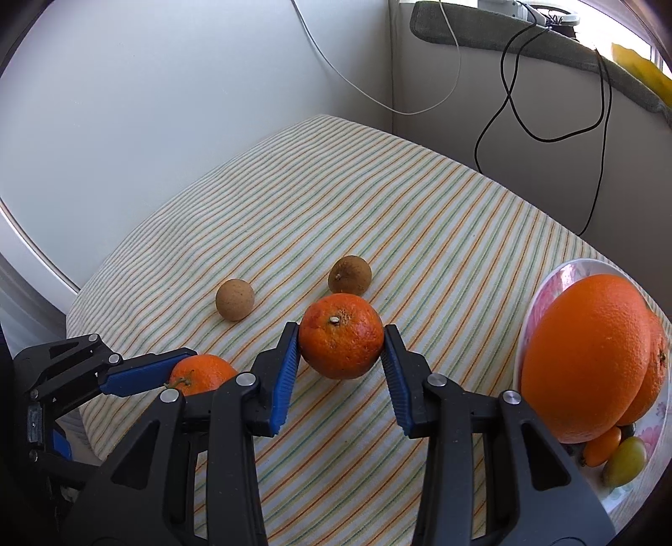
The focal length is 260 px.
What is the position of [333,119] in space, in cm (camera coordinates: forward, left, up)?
(31.3, 0.7, 20.0)

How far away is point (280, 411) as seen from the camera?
0.07 meters

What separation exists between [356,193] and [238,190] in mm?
122

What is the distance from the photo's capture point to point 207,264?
18.7 cm

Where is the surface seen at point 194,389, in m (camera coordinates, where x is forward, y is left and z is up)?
(0.092, 0.063, -0.055)

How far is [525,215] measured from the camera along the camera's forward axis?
0.613 ft

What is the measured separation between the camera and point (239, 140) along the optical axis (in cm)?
28.5

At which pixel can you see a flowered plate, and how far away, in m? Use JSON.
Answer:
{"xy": [559, 273], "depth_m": 0.116}

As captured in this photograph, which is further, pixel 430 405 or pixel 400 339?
pixel 400 339

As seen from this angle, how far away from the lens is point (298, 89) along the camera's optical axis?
295 mm

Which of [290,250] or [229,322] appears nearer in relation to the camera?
[229,322]

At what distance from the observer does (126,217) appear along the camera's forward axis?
223 mm

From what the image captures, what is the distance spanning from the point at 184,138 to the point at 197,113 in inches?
1.30

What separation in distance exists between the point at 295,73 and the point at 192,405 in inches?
14.56

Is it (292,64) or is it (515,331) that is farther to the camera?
(292,64)

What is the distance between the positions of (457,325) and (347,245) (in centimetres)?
9.4

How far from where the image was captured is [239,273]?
0.590 ft

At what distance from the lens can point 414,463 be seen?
9.8 centimetres
